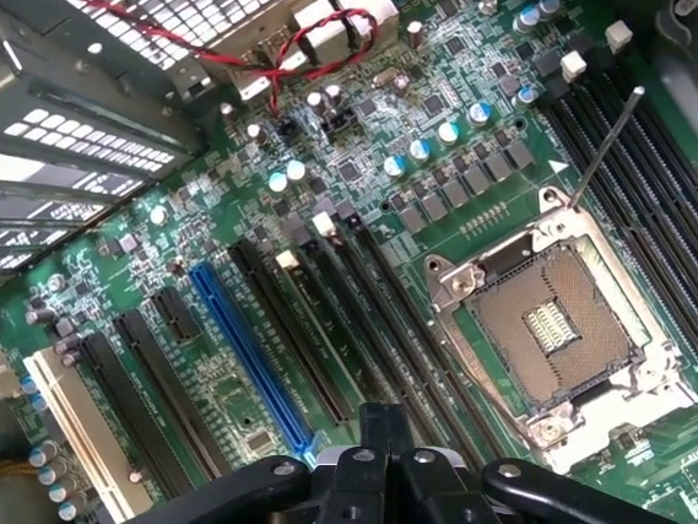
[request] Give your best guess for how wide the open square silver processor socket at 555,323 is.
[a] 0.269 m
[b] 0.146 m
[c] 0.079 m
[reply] c
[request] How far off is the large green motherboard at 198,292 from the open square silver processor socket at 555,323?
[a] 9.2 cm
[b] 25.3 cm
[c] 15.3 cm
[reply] c
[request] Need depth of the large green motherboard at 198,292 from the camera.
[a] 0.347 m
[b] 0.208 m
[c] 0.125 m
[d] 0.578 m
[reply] b
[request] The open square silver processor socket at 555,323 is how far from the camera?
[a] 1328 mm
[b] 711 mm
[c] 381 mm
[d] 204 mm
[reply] d
